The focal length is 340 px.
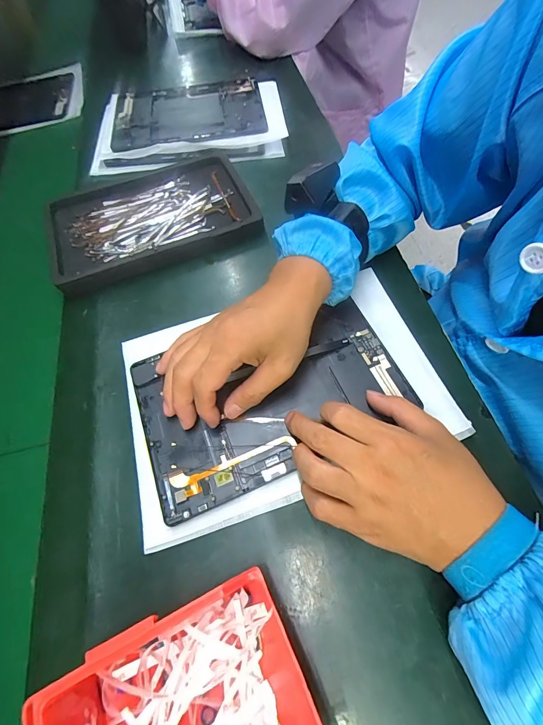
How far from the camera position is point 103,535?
0.276 m

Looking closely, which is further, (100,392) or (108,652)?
(100,392)

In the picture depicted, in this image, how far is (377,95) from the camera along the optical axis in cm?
81.4

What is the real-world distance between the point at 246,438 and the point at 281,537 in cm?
8.2

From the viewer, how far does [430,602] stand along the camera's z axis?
0.238m

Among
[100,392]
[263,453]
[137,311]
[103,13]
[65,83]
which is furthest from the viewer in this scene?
[103,13]

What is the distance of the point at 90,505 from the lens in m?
0.287

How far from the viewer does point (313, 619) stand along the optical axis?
24.2 centimetres

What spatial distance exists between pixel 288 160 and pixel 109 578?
53.4 cm

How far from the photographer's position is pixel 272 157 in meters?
0.484

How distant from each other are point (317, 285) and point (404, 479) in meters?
0.171

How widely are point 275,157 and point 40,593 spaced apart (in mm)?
552

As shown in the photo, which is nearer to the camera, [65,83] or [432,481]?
[432,481]

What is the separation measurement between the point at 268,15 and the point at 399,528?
0.807 meters

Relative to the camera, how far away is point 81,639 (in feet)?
0.798

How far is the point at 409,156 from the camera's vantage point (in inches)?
12.05

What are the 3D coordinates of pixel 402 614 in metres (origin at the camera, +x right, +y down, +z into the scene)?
(0.091, 0.174, 0.238)

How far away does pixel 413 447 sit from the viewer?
0.231 m

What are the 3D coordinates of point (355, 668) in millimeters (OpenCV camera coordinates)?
(56, 202, 231)

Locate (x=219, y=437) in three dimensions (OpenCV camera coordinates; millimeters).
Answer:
(-45, 65, 300)

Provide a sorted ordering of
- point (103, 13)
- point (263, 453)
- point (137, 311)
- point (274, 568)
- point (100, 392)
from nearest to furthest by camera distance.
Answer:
point (274, 568) < point (263, 453) < point (100, 392) < point (137, 311) < point (103, 13)

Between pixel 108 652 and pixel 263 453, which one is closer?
pixel 108 652

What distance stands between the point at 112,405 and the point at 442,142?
388 millimetres
